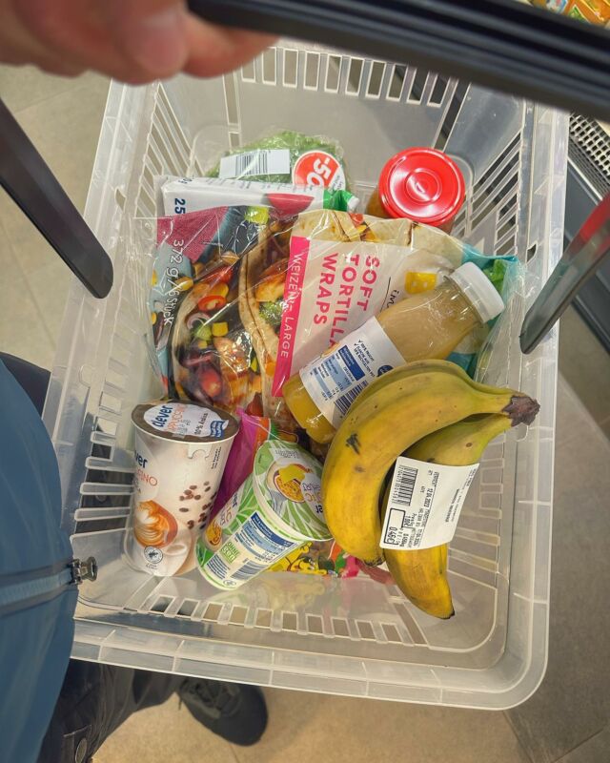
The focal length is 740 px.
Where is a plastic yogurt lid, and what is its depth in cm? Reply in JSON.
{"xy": [185, 422], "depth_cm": 51.8}
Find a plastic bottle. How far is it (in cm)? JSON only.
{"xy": [389, 346], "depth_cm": 51.2}
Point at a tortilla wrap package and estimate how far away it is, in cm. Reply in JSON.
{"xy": [285, 309], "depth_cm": 56.3}
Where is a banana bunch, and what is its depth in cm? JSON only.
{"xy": [395, 435], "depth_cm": 44.9}
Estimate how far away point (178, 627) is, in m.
0.529
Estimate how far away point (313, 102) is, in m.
0.677
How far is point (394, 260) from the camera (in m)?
0.552
